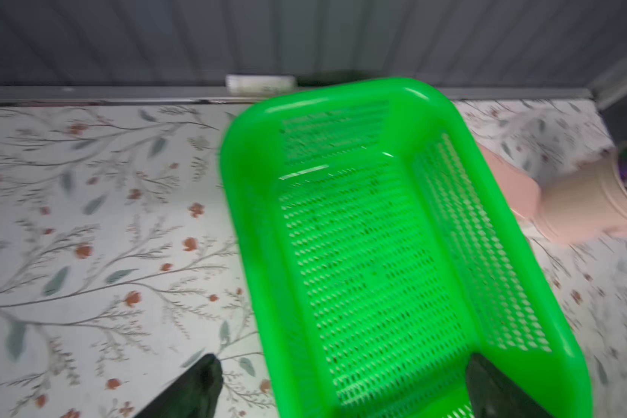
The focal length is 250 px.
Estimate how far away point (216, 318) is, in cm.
27.6
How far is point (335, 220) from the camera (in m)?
0.328
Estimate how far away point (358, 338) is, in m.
0.294
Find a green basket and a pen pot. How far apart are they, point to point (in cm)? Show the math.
Green basket: at (395, 276), depth ≈ 32.0 cm
Pen pot: at (588, 207), depth ≈ 31.7 cm
Gap across the image ≈ 25.5 cm
Depth gap = 32.0 − 31.7 = 0.3 cm
Straight-line distance = √(gap across the image² + depth gap²) = √(25.5² + 0.3²) = 25.5 cm
